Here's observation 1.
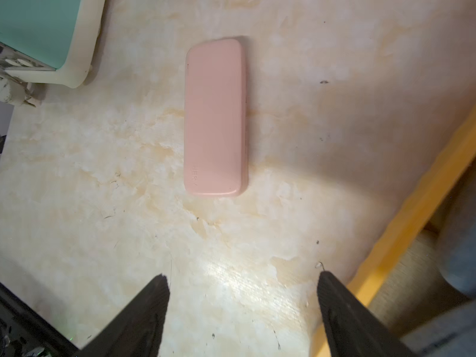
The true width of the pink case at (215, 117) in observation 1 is 7.1 cm.
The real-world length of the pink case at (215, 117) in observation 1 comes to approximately 16.3 cm.
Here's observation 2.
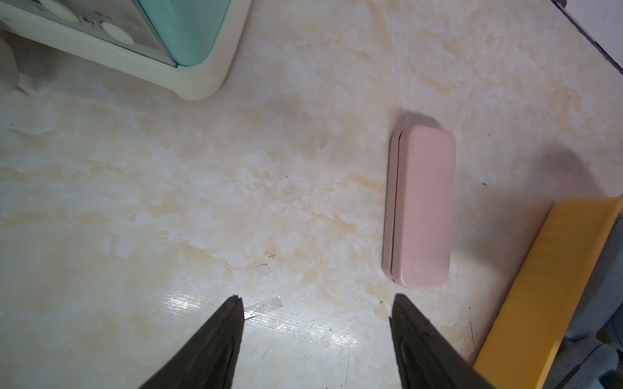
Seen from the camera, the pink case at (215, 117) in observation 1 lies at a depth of 21.7 cm.
